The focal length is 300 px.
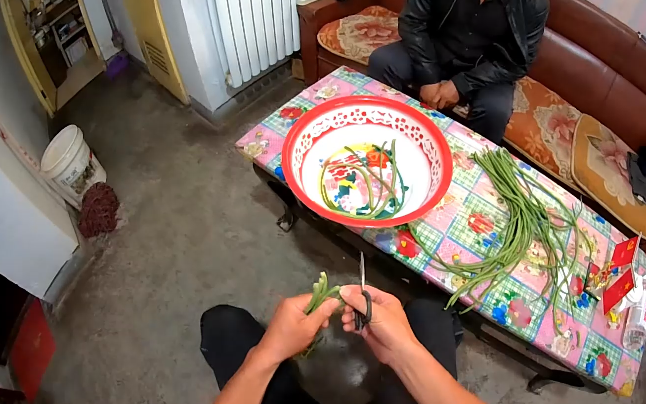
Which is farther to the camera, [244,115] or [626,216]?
[244,115]

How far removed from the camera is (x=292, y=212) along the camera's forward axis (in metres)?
1.119

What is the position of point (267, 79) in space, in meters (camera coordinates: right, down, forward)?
(-0.350, -0.708, 1.659)

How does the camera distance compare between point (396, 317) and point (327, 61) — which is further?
point (327, 61)

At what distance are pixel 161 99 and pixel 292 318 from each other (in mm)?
1712

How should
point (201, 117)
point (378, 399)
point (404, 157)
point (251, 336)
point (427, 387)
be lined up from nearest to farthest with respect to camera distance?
point (427, 387), point (378, 399), point (251, 336), point (404, 157), point (201, 117)

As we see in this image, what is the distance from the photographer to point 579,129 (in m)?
0.957

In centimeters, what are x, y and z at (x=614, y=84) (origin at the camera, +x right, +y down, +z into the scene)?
(132.1, -58.1, 83.9)

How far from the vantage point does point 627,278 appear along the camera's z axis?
39.0 centimetres

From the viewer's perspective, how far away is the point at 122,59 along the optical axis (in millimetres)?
1740

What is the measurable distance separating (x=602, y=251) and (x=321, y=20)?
1.605 meters

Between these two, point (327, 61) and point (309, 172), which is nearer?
point (309, 172)

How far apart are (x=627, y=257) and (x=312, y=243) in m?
1.053

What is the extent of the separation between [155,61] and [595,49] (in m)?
2.362

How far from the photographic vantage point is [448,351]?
0.523 m

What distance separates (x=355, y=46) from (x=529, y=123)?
0.825 metres

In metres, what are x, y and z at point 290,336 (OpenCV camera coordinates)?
(-0.054, 0.193, 0.411)

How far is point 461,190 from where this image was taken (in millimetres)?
684

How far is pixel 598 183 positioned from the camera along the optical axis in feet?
2.547

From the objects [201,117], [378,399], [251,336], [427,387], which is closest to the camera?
[427,387]

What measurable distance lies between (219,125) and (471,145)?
49.77 inches

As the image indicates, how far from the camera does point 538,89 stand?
1.097 metres

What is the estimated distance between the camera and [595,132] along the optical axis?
3.073 ft
